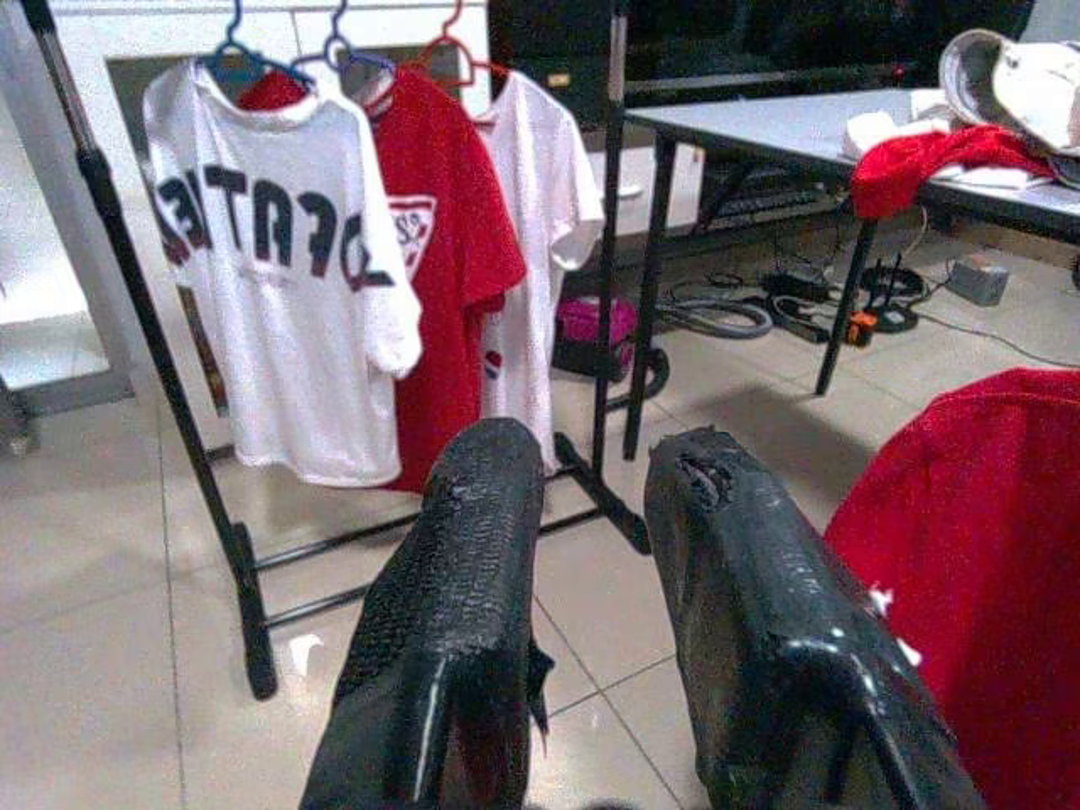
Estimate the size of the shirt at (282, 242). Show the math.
True size ≈ 50.3 cm
Opposite edges: (245, 111), (350, 485)
Size in pixels = √((350 - 245)² + (485 - 111)²) = 388 px
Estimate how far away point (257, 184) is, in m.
0.79
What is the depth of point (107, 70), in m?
1.01
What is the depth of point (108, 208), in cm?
74.5
